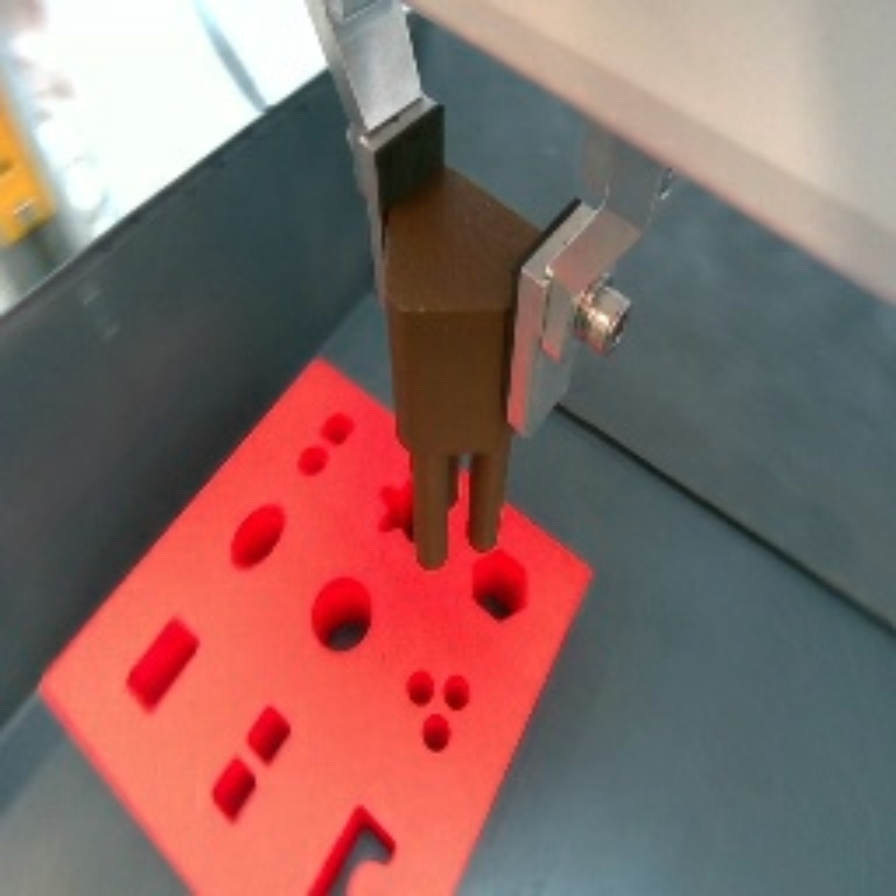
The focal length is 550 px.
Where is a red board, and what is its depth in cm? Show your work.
Location: (278, 691)
Edges: (159, 544), (487, 806)
Span in pixels = sqrt((487 - 159)^2 + (806 - 544)^2) = 420 px
Real span: about 22.4 cm
Depth = focal length * real span / span in pixels = 550 * 22.4 / 420 = 29.3 cm
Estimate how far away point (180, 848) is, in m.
0.263
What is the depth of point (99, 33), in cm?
31.6
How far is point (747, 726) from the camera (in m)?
0.348
